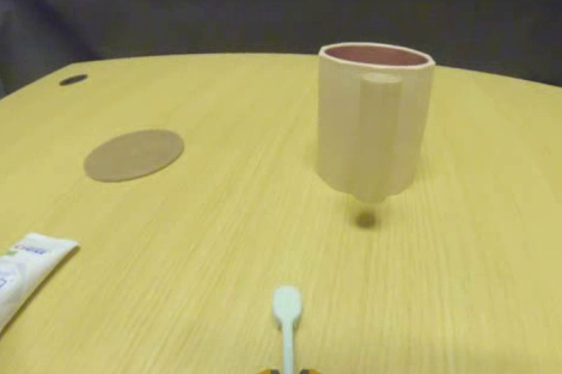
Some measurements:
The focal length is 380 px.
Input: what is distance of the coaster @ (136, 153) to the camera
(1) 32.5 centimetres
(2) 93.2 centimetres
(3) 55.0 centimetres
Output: 1
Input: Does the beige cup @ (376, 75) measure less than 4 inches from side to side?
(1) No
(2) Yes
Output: 2
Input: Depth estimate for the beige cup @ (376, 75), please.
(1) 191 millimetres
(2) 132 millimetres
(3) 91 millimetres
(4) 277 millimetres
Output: 1
